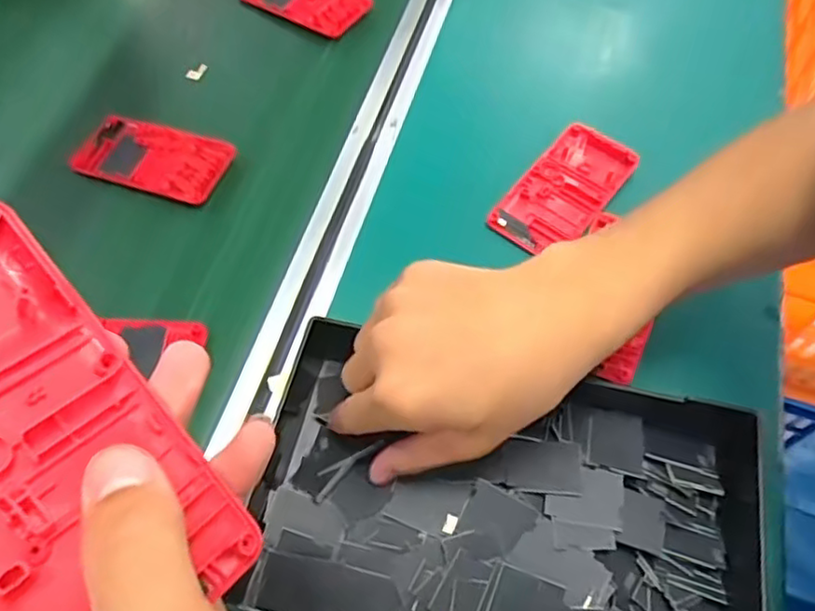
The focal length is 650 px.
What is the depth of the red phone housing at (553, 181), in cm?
49.2
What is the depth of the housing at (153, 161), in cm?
51.5
